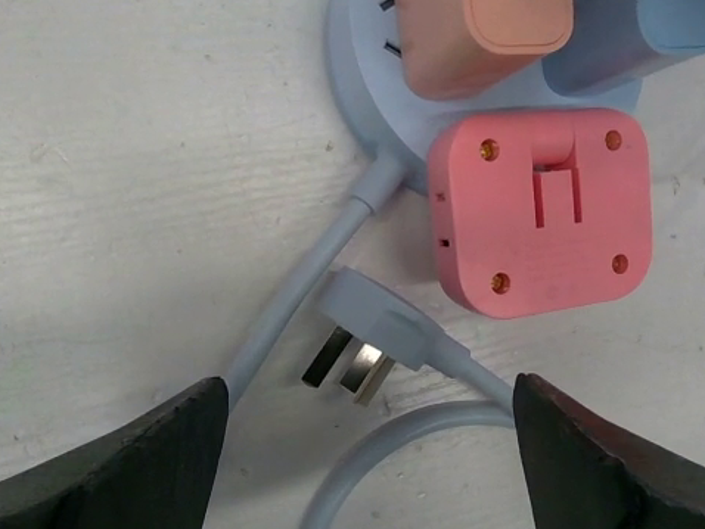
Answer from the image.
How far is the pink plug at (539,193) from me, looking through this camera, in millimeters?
Estimated at 158 millimeters.
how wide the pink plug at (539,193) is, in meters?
About 0.065 meters, judging by the image.
